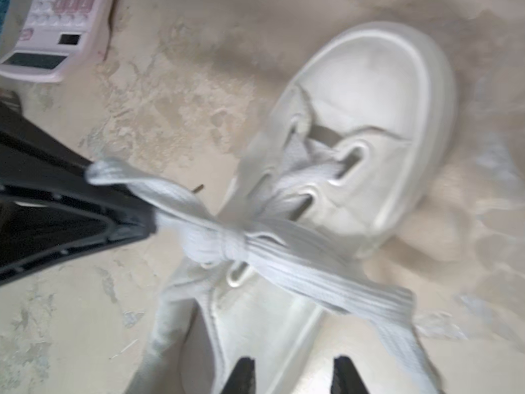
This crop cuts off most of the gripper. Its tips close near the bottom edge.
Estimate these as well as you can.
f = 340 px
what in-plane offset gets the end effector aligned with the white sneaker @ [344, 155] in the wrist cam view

Translate 1.0 in to the right and 1.1 in up.

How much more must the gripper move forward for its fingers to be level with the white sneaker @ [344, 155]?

3.4 in ahead.

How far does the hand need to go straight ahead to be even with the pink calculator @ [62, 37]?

I'd say 11.4 in.

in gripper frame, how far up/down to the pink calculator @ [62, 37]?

The TCP, moving up or down in the tool frame to center on the pink calculator @ [62, 37], needs to go 2.4 in up.

